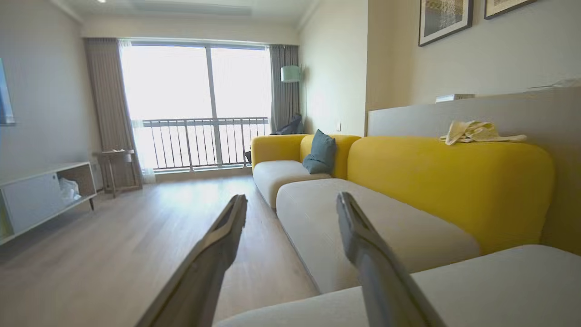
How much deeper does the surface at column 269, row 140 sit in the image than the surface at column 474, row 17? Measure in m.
It's 1.36 m farther away.

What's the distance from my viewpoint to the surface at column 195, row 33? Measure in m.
2.95 m.

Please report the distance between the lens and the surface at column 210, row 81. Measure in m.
3.29 m or so.

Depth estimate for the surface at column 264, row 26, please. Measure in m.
Somewhere near 3.13 m.

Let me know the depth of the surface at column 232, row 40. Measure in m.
Maybe 3.07 m.

